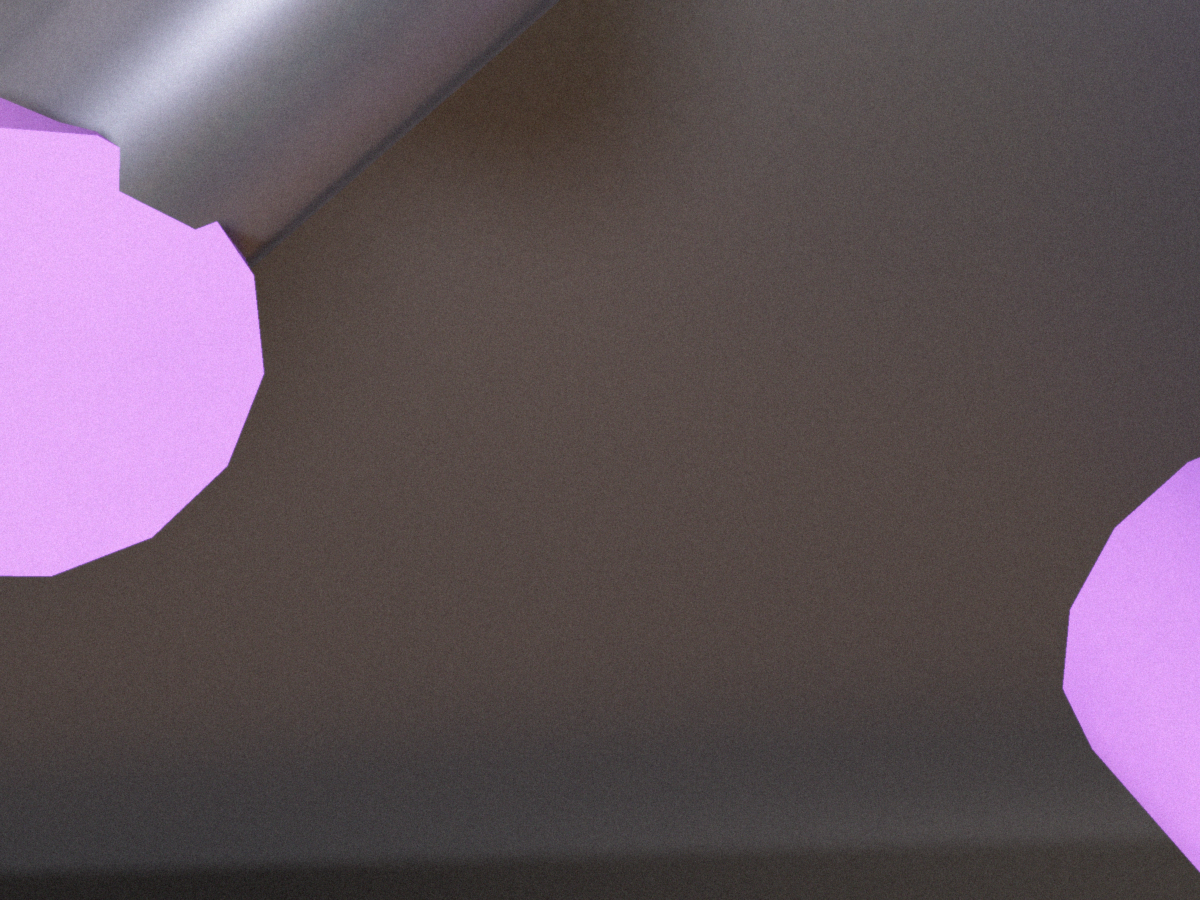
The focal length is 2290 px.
Work out how far point (577, 203) is from the camera's viewpoint.

50.0 cm

Work out how far point (1023, 520) is from the camera's viewpoint.

52.6 cm

Work out how far point (223, 9) is from the camera's viewpoint.

29.0 cm

Work out how far point (477, 85) is from the camera's viewpoint.

48.8 cm

Work out how far point (536, 351) is from the camera's viewpoint.

52.6 cm

Work out how far point (1160, 815) is from the camera's viewpoint.

35.3 cm

Has point (1143, 793) got more than 20 cm of space between it and the camera?

yes

